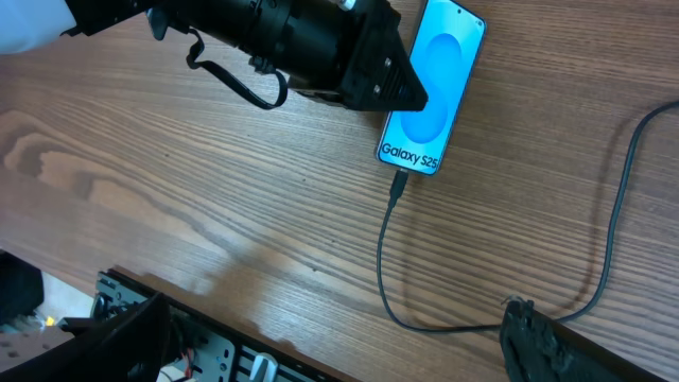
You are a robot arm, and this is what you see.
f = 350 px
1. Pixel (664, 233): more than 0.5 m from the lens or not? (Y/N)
N.
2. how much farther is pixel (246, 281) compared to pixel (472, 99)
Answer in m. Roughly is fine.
0.10
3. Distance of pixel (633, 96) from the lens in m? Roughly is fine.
0.27
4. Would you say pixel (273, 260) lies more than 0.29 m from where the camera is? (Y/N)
Y.
